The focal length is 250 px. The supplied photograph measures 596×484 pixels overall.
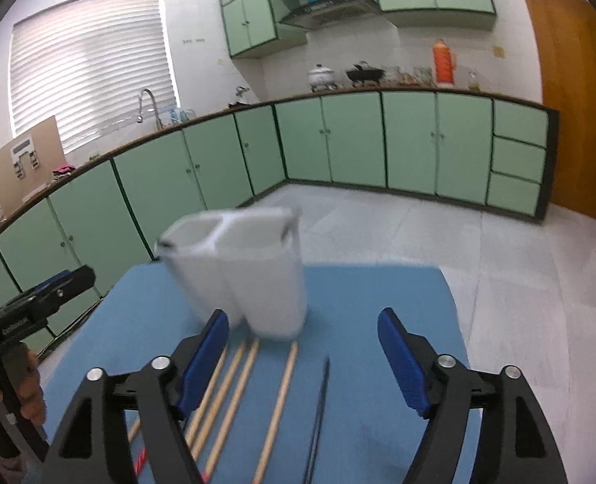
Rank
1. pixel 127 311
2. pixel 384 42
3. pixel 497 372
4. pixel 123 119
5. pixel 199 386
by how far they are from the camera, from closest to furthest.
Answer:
pixel 199 386
pixel 127 311
pixel 497 372
pixel 123 119
pixel 384 42

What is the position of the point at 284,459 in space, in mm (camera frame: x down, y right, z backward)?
(178, -12, -147)

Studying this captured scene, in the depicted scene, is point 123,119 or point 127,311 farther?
point 123,119

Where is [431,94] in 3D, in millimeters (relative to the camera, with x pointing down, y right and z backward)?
(-884, 792, -1147)

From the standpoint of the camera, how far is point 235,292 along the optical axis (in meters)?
0.24

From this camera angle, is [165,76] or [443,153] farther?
[165,76]

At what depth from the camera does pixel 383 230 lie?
52.57 inches

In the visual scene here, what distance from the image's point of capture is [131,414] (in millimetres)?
181

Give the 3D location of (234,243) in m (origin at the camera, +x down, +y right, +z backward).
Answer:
(0.001, -0.060, -0.234)

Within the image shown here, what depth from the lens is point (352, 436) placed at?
0.517 ft

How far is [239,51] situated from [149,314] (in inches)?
96.84

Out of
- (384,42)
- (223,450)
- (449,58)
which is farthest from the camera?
(384,42)

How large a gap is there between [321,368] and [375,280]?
0.473ft

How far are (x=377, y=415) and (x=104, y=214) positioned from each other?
1.47m

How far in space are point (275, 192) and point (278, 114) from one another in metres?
0.68

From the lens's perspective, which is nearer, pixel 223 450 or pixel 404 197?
pixel 223 450

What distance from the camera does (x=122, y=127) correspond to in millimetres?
1383

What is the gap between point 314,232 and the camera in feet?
4.73

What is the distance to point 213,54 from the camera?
1.78m

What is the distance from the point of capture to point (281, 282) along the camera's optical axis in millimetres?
211

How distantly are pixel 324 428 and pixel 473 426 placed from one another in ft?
0.44

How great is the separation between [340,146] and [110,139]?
1.74 m

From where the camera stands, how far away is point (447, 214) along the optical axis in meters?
1.36
